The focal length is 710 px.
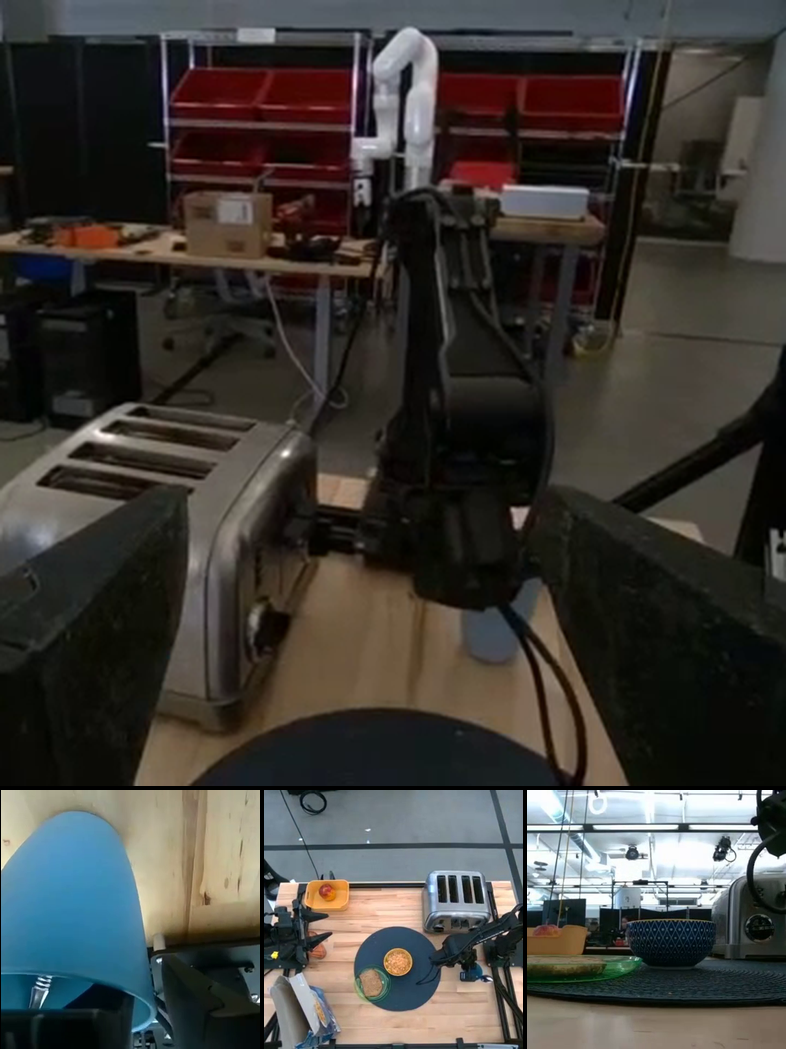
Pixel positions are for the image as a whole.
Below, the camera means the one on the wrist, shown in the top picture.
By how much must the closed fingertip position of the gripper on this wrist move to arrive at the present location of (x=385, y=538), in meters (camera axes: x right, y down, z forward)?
(-0.009, 0.150, 0.723)

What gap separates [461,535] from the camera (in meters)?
0.49

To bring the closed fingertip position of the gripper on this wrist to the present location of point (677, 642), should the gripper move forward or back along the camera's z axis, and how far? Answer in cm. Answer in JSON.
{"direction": "back", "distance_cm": 3.1}

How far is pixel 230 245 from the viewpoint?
2946 millimetres

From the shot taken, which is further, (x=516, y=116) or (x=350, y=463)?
(x=516, y=116)

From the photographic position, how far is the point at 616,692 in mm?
90

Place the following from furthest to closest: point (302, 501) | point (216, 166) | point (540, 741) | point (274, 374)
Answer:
point (216, 166) → point (274, 374) → point (302, 501) → point (540, 741)

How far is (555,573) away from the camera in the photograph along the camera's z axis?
0.348ft

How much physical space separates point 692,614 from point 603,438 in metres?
3.41

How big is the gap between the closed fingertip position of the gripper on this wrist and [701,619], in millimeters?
48

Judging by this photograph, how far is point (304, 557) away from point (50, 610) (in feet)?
2.31

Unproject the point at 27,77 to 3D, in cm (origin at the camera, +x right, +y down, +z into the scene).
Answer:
(-238.0, -205.8, 435.3)

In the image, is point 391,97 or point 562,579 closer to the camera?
point 562,579

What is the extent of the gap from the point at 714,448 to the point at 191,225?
8.514 ft

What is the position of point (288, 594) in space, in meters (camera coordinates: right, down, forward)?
(-0.106, 0.204, 0.705)

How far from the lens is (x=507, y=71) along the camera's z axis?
169.83 inches

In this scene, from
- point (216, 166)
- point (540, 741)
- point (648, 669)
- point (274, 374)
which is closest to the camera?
point (648, 669)

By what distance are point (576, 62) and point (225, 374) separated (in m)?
2.77

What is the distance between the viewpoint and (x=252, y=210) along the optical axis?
9.554 feet

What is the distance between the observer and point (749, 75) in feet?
18.09

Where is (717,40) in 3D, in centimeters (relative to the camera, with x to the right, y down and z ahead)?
(216.6, -238.1, 502.5)

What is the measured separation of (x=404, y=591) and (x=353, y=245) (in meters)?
2.55

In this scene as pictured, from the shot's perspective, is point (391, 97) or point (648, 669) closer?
point (648, 669)

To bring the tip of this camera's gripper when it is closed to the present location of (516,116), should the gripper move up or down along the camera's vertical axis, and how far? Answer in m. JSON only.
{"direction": "up", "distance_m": 1.513}

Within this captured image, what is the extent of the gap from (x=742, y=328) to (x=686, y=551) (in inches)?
221.85

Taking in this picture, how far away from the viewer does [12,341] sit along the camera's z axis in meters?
2.96

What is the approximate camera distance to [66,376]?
300.3cm
